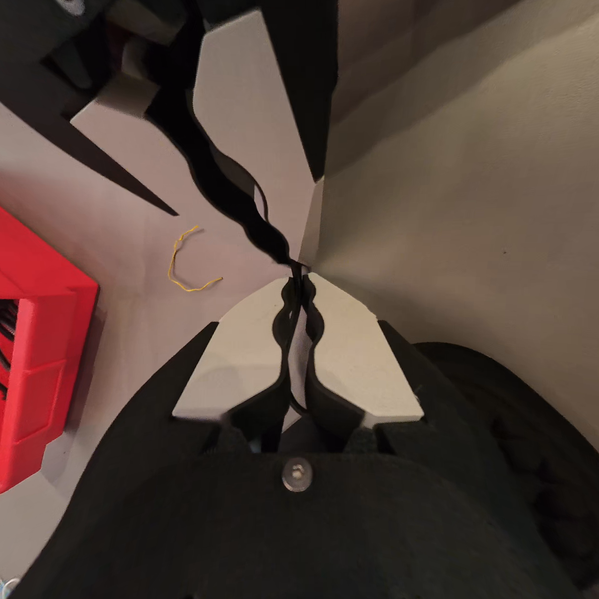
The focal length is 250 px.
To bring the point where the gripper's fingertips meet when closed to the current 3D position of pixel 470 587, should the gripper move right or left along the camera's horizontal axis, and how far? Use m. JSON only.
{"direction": "right", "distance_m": 0.025}

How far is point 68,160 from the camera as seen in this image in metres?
0.201

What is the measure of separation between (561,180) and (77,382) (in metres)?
0.376

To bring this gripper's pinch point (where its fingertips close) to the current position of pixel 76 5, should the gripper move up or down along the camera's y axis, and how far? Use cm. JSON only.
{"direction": "up", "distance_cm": 4.4}

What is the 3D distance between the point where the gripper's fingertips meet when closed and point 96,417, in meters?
0.254

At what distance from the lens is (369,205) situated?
13.0 centimetres

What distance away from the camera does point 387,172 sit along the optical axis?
4.89 inches

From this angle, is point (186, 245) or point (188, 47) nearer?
point (188, 47)

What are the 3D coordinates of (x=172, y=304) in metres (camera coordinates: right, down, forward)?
(-0.095, 0.003, 0.187)

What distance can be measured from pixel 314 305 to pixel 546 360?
0.109m

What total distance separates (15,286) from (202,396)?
0.180 metres

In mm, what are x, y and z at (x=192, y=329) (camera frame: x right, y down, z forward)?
(-78, 22, 184)

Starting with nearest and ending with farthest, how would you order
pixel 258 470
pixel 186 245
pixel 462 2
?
pixel 258 470 → pixel 462 2 → pixel 186 245

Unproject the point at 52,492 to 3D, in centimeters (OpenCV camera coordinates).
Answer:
(-29.7, 23.1, 30.1)

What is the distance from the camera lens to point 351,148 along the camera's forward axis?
0.421 ft

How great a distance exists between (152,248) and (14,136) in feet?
0.588

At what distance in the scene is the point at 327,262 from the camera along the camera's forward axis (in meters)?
0.142

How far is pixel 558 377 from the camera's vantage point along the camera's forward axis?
4.45 inches

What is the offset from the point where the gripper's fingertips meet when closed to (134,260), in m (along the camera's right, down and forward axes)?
(-0.127, -0.019, 0.051)

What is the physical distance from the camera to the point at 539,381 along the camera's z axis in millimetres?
116

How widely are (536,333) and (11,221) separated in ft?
1.286

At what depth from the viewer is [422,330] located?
5.11 inches

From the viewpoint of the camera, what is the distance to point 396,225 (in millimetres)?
126

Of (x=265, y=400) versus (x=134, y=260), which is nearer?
(x=265, y=400)

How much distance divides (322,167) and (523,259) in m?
0.101

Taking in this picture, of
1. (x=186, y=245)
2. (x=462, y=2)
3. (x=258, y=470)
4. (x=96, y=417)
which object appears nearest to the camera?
(x=258, y=470)

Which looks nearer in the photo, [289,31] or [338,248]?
[289,31]
